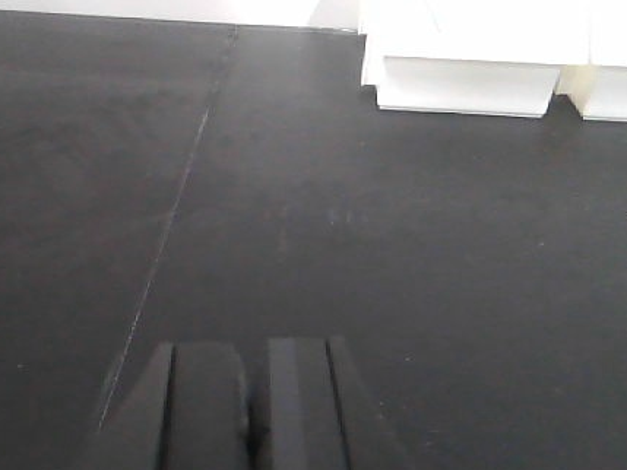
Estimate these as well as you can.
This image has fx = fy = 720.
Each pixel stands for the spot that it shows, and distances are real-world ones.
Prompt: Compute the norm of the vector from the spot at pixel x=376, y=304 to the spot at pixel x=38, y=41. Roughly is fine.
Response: 47 cm

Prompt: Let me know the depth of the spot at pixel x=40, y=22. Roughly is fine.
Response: 71 cm

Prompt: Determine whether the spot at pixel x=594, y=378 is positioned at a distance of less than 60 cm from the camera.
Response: yes

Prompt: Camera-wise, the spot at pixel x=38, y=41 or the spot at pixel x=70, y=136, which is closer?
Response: the spot at pixel x=70, y=136

